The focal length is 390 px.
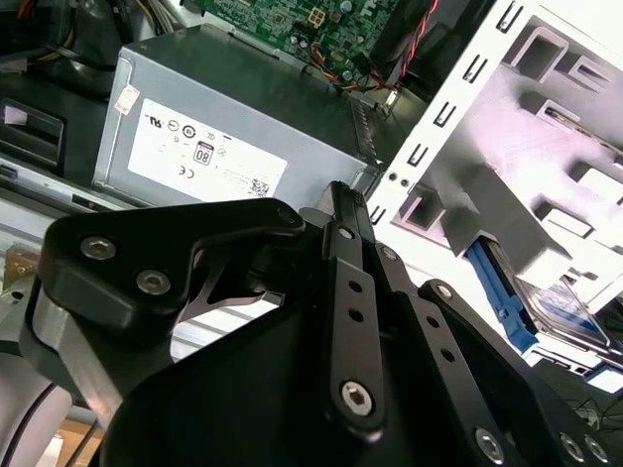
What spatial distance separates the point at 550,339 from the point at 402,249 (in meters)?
0.18

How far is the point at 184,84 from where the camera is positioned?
0.617 feet

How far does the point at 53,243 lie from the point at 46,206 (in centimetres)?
17.7

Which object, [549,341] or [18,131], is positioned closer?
[18,131]

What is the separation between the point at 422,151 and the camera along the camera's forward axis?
18.6 cm

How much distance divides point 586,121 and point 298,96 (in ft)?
0.86

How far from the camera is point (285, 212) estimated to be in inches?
4.58

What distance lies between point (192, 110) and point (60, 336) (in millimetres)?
145

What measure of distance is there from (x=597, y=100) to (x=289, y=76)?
26.3 centimetres

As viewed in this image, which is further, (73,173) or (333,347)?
(73,173)

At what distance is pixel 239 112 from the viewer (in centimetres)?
19.4

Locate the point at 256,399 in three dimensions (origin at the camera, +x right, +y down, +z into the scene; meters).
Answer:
(-0.009, 0.027, 0.065)

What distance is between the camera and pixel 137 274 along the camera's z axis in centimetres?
7.4

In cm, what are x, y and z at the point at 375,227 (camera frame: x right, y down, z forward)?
(3.4, -0.3, 21.0)

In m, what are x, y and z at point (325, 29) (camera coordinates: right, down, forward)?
(0.011, -0.156, 0.296)

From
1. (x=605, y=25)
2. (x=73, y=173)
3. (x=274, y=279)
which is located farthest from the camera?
(x=605, y=25)

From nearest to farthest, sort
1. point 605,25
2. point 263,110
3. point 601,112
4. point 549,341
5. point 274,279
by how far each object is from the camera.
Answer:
point 274,279, point 263,110, point 549,341, point 605,25, point 601,112

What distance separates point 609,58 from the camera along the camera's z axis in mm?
308

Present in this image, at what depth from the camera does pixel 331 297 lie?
0.279 feet

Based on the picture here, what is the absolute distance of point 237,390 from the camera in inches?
2.55

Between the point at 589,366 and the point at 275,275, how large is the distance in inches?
11.55

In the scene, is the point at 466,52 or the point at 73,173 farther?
the point at 73,173

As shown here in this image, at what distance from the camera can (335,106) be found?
0.915 feet
